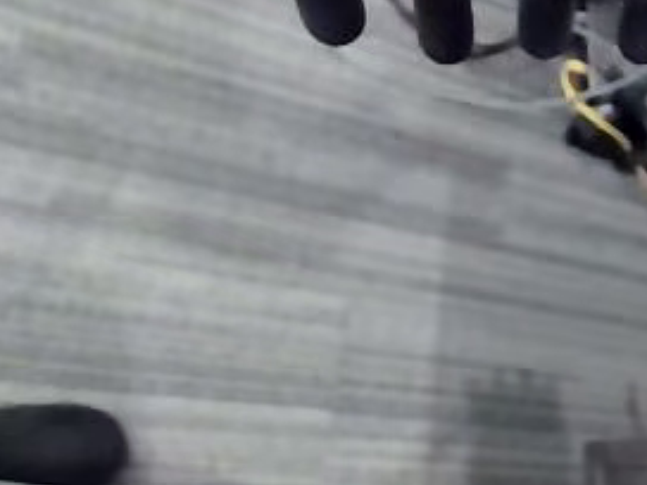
[INFO] the spot at [177, 412] depth: 61 cm
[INFO] the spot at [481, 39] depth from viewpoint: 78 cm
[INFO] the spot at [522, 179] camera depth: 75 cm
[INFO] the spot at [284, 82] distance from viewpoint: 70 cm
[INFO] the spot at [91, 105] camera range: 65 cm
[INFO] the spot at [633, 336] distance from viewpoint: 74 cm
